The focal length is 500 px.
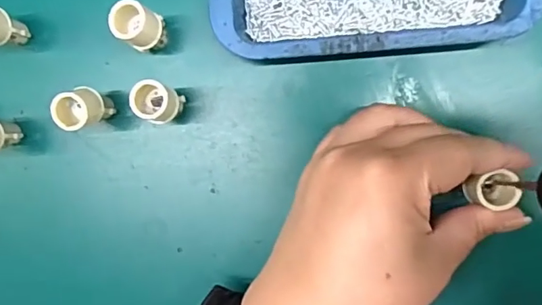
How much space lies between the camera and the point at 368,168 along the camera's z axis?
0.658 ft

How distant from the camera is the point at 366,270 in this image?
20.0cm

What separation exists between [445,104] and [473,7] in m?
0.049

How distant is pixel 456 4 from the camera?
0.840 ft

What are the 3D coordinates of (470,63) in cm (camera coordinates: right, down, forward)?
(10.2, -4.5, 26.6)

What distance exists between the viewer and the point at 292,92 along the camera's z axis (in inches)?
10.73

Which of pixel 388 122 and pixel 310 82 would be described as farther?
pixel 310 82

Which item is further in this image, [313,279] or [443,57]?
[443,57]

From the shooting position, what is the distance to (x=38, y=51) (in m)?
0.280

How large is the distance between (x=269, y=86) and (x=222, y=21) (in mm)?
45

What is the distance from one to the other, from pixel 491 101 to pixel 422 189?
94 mm

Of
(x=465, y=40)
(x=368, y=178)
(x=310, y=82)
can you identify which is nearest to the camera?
(x=368, y=178)

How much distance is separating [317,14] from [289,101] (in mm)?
47

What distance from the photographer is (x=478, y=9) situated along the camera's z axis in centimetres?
25.6

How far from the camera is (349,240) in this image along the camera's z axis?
0.201 metres

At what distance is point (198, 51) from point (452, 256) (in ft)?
0.545

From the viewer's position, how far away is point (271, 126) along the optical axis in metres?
0.274

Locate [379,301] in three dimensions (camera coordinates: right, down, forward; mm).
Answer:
(43, 60, 202)

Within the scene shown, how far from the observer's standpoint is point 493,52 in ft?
0.869

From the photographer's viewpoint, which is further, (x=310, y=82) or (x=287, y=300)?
(x=310, y=82)

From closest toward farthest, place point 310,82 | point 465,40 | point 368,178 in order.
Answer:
point 368,178 < point 465,40 < point 310,82

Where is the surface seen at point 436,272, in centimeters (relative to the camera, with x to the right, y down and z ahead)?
(7.0, 5.1, 21.7)

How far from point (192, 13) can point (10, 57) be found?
10.9cm
